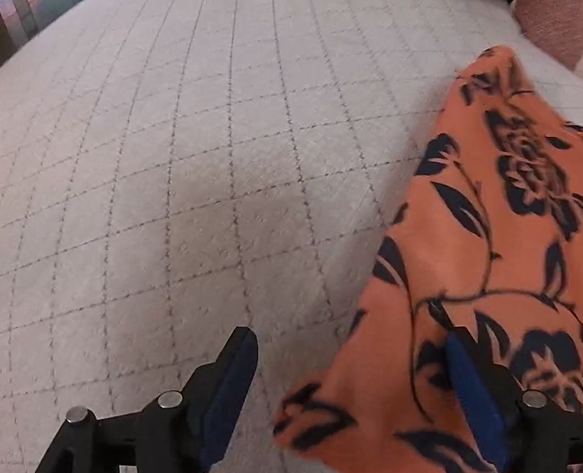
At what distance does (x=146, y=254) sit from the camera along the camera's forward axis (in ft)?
0.509

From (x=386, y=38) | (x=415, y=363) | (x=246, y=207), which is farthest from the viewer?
(x=386, y=38)

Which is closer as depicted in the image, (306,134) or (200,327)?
(200,327)

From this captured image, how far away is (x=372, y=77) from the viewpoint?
0.211m

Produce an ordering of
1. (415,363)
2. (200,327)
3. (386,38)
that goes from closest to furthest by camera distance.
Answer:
1. (415,363)
2. (200,327)
3. (386,38)

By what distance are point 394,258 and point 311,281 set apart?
0.041m

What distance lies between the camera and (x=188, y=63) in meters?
0.223

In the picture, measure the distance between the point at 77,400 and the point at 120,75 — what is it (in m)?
0.226

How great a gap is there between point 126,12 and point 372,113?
30.5 centimetres

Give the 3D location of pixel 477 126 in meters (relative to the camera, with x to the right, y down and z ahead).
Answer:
(0.100, -0.062, 0.158)

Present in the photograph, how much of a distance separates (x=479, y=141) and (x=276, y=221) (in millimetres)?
113

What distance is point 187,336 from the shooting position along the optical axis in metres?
0.138

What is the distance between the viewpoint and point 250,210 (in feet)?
0.542

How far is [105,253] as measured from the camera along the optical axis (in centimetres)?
15.6

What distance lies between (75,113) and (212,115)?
11.9 cm

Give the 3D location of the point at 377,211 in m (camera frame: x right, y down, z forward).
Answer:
(0.042, -0.013, 0.164)

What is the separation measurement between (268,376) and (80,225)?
0.427ft

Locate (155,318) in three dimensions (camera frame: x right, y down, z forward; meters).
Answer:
(-0.062, 0.036, 0.141)

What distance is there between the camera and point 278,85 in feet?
0.679

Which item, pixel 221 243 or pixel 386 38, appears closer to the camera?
pixel 221 243

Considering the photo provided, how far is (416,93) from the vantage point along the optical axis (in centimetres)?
20.4

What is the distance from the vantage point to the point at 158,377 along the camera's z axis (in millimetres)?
129

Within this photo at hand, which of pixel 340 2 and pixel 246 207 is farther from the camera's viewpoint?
pixel 340 2
